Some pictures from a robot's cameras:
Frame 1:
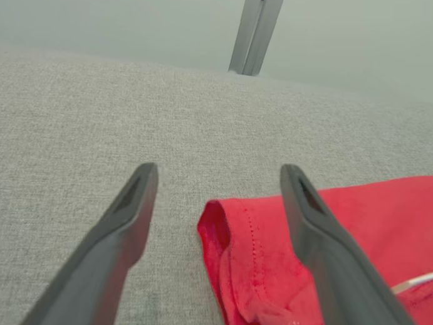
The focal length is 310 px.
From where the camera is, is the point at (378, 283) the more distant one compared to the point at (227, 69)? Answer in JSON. {"value": false}
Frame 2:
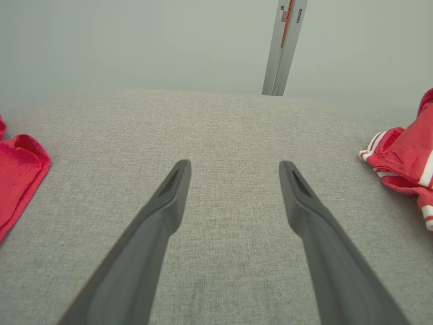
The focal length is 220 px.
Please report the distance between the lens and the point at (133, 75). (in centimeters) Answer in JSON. {"value_cm": 68.7}
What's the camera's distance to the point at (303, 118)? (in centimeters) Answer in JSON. {"value_cm": 34.5}
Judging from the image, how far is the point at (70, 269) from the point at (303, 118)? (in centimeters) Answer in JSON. {"value_cm": 34.0}
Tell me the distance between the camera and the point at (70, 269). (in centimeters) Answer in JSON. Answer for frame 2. {"value_cm": 16.5}
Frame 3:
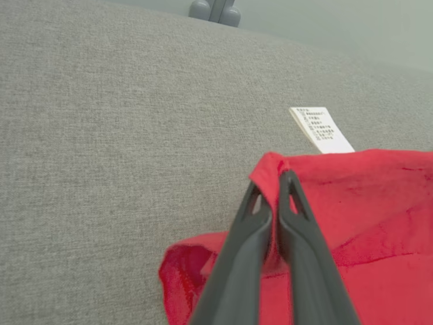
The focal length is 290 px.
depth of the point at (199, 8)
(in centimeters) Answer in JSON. {"value_cm": 59.9}
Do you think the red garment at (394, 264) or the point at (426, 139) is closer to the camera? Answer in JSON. {"value": "red garment at (394, 264)"}
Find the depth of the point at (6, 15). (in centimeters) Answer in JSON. {"value_cm": 24.3}
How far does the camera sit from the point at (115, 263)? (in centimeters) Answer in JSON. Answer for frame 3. {"value_cm": 16.2}
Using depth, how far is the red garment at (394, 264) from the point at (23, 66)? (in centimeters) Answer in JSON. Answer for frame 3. {"value_cm": 31.5}
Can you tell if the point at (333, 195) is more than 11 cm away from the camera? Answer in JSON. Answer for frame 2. {"value": true}
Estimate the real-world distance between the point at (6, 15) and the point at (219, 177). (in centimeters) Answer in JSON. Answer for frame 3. {"value_cm": 21.1}
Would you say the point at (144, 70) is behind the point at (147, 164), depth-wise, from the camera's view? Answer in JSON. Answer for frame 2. {"value": true}
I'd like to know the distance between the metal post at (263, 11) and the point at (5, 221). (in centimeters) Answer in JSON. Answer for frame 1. {"value_cm": 61.4}
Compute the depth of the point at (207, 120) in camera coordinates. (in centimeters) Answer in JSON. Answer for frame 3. {"value_cm": 23.2}
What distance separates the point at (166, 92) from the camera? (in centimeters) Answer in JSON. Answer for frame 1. {"value_cm": 30.5}
